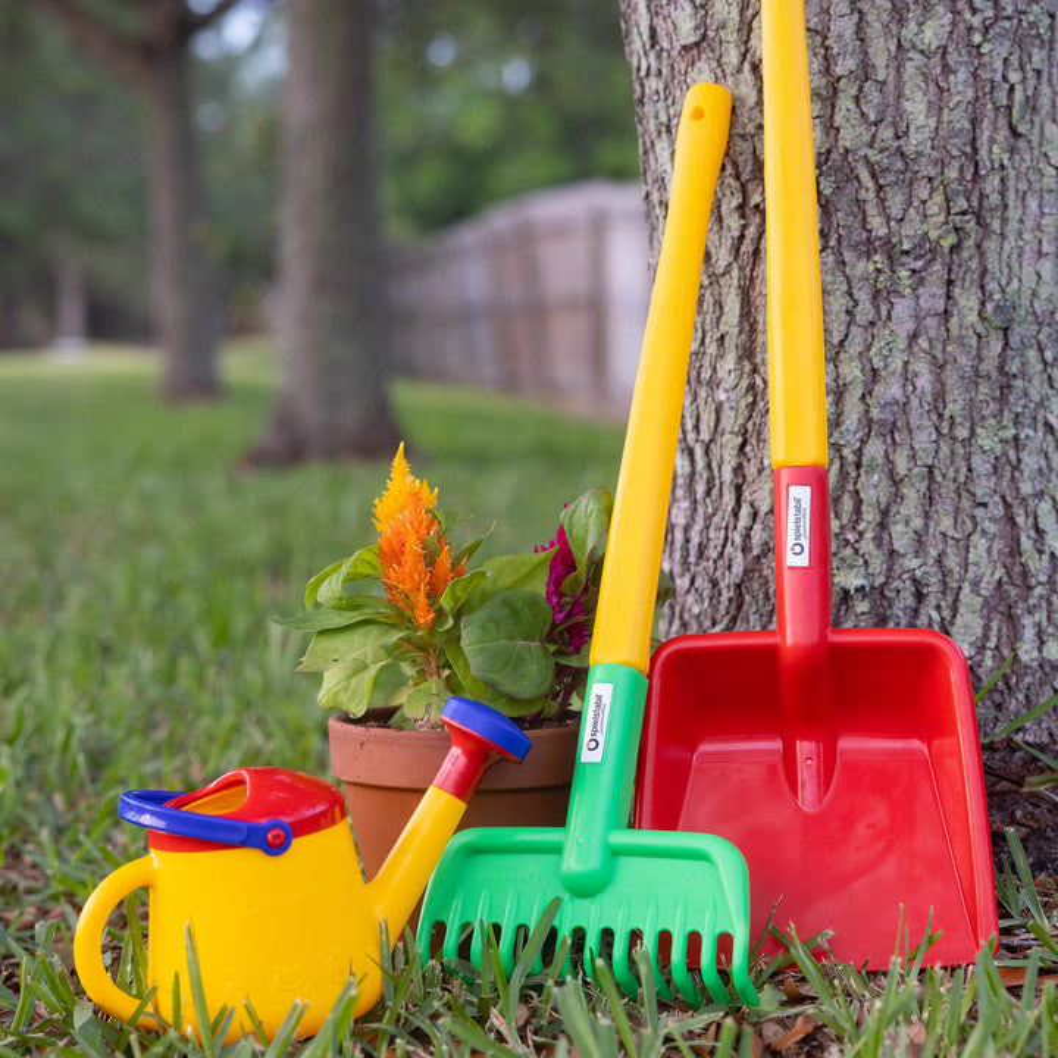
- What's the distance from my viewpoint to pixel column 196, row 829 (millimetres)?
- I'd estimate 1028 millimetres.
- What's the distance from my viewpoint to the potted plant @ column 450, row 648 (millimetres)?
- I'd estimate 1174 millimetres.
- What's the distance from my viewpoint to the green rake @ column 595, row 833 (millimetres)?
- I'd estimate 1090 millimetres.
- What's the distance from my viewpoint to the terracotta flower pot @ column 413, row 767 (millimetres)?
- I'd estimate 1140 millimetres.
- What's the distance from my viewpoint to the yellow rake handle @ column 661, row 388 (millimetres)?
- I'd estimate 1182 millimetres.
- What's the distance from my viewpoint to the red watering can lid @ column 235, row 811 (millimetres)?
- I'd estimate 1052 millimetres.
